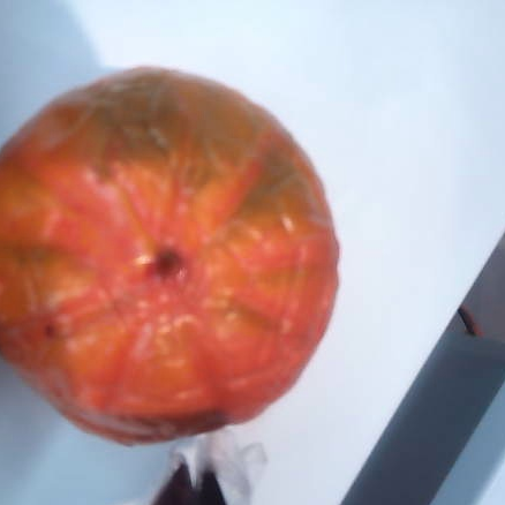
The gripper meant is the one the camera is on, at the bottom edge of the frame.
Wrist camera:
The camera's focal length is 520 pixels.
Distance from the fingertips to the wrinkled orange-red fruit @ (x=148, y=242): five centimetres.
